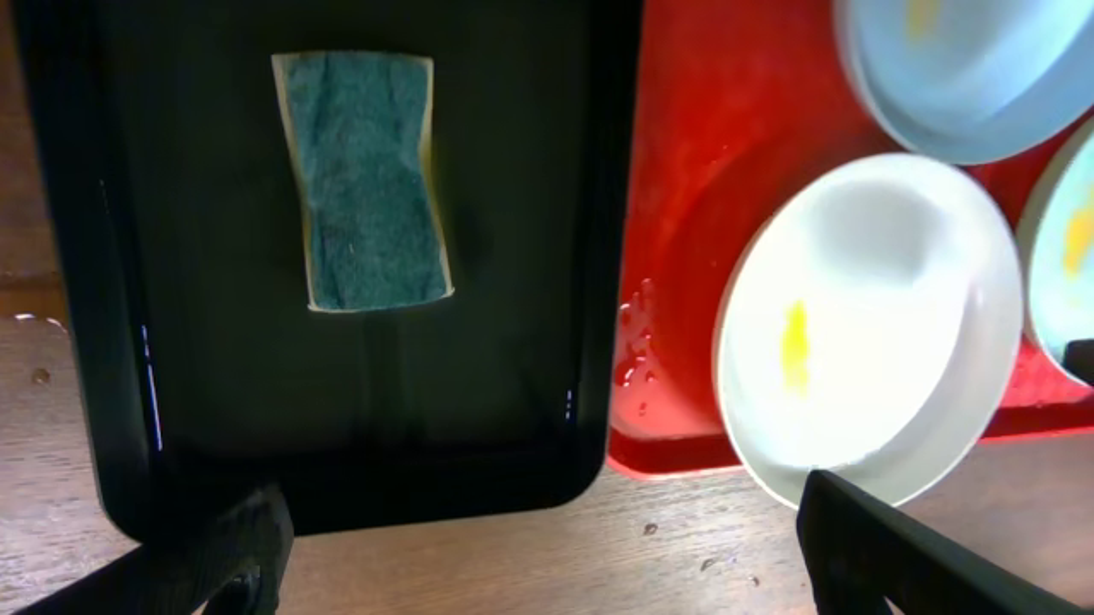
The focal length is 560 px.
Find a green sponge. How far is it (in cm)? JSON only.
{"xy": [363, 178], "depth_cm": 20.0}
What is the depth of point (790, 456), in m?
0.303
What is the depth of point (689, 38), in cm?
24.2
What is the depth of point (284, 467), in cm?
24.3
